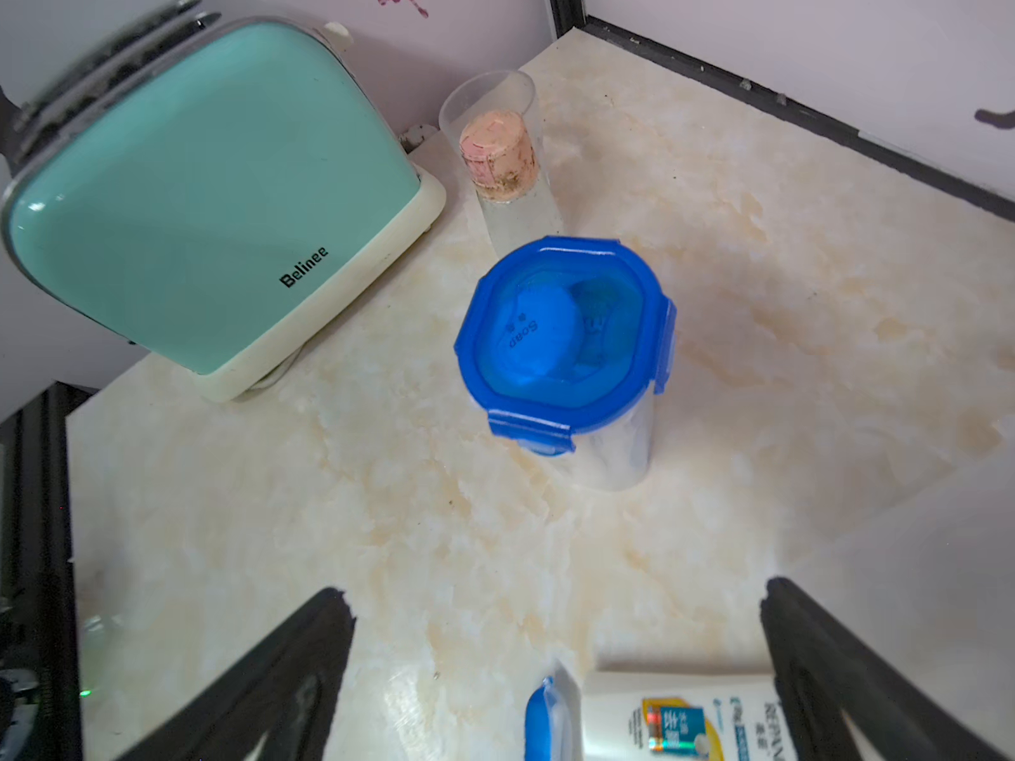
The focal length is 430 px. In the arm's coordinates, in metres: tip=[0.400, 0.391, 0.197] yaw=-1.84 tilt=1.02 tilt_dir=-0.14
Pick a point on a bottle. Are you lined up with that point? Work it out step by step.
Bottle: at (680, 717)
Spot straight below the gripper: (620, 629)
Error right in the picture: about 0.028 m
Error up in the picture: about -0.035 m
Picture right, in the arm's axes = (cos(yaw), sin(yaw)) = (cos(-1.84), sin(-1.84)) = (-0.266, -0.964)
Picture up, in the arm's axes = (-sin(yaw), cos(yaw)) = (0.964, -0.266)
Move = error right * picture right + error up * picture up = 0.028 * (-0.266, -0.964) + (-0.035) * (0.964, -0.266) = (-0.041, -0.018) m
Target = tip + move = (0.400, 0.391) + (-0.041, -0.018) = (0.359, 0.373) m
Distance to move = sqrt((-0.041)^2 + (-0.018)^2) = 0.045 m
Lined up (within 0.02 m)? 0.045 >= 0.02, so no
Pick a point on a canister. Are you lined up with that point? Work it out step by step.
Canister: at (566, 336)
Spot straight below the gripper: (620, 629)
Error right in the picture: about -0.003 m
Error up in the picture: about 0.090 m
Picture right, in the arm's axes = (cos(yaw), sin(yaw)) = (cos(-1.84), sin(-1.84)) = (-0.266, -0.964)
Picture up, in the arm's axes = (-sin(yaw), cos(yaw)) = (0.964, -0.266)
Move = error right * picture right + error up * picture up = -0.003 * (-0.266, -0.964) + 0.090 * (0.964, -0.266) = (0.088, -0.021) m
Target = tip + move = (0.400, 0.391) + (0.088, -0.021) = (0.488, 0.370) m
Distance to move = sqrt(0.088^2 + (-0.021)^2) = 0.090 m
Lined up (within 0.02 m)? 0.090 >= 0.02, so no
